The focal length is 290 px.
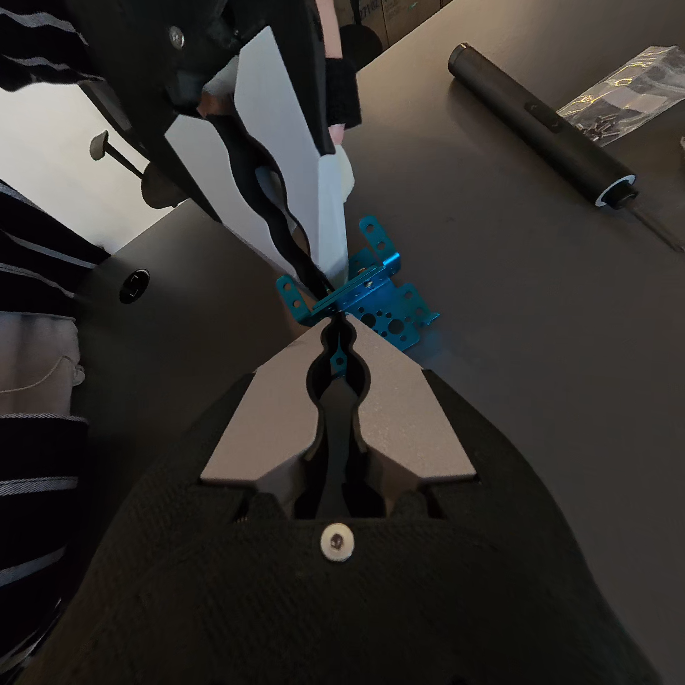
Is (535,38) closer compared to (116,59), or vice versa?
(116,59)

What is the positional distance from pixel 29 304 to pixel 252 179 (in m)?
0.197

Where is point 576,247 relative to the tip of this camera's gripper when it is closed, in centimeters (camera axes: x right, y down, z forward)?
(11.4, -3.3, -1.4)

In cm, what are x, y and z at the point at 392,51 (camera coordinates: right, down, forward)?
(4.3, -24.9, 24.6)

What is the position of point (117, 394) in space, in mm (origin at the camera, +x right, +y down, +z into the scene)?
(-168, 39, 214)

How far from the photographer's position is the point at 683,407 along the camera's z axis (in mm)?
106

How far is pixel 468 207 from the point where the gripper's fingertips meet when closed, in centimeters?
10.1

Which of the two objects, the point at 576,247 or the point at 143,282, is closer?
the point at 576,247

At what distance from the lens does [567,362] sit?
4.86 inches

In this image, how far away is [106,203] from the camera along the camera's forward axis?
188.5 cm

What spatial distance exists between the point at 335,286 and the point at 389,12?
8.805 ft

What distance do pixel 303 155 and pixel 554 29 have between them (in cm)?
22.0

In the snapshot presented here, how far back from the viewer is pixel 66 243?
0.881ft

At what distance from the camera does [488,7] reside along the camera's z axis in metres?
0.222

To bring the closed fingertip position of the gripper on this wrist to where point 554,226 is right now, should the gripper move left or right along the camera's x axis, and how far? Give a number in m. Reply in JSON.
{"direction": "right", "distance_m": 0.110}

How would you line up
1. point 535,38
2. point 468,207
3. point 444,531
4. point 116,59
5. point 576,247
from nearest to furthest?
point 444,531 → point 116,59 → point 576,247 → point 468,207 → point 535,38

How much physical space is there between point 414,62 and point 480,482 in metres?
0.306

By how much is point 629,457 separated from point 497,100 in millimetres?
199

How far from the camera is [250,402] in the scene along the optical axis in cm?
8.4

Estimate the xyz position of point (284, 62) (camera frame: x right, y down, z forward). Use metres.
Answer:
(-0.020, -0.097, 0.100)

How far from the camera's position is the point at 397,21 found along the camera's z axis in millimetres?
1856

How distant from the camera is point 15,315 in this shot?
19.4cm

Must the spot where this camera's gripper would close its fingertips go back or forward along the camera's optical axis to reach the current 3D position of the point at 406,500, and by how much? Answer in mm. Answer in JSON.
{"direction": "back", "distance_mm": 94}

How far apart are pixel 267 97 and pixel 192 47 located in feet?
0.100

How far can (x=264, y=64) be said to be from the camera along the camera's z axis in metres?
0.101

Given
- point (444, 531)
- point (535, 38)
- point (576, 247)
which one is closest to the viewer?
point (444, 531)

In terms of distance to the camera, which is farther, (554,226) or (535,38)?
(535,38)
